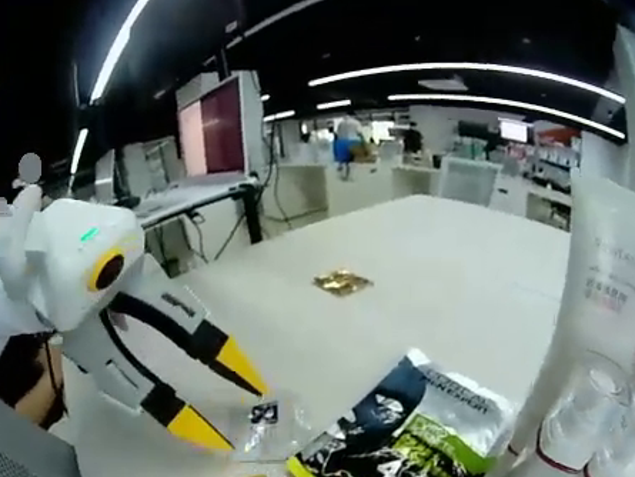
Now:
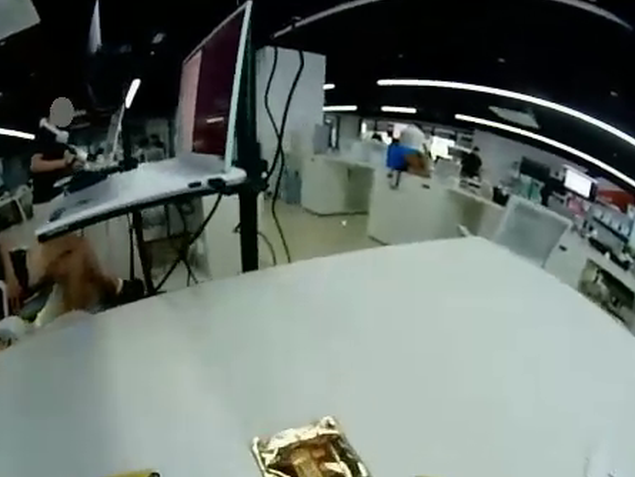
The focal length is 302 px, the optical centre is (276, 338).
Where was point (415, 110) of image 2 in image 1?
[349, 101]
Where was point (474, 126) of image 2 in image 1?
[408, 103]
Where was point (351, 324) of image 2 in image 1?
[339, 244]
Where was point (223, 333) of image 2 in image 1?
[272, 260]
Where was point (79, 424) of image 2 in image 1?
[213, 304]
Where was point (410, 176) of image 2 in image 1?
[357, 165]
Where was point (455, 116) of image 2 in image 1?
[389, 98]
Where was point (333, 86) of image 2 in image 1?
[268, 96]
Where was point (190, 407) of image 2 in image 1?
[274, 282]
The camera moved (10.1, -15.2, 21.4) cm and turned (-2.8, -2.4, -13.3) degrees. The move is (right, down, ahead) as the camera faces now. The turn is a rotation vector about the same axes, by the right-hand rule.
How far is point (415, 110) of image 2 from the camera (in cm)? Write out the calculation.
Same point in image 1: (349, 101)
Lens distortion: too large to triangulate
Depth ≈ 352.9 cm
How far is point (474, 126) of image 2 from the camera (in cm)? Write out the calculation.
Same point in image 1: (408, 103)
Lens distortion: too large to triangulate
Depth ≈ 328.6 cm
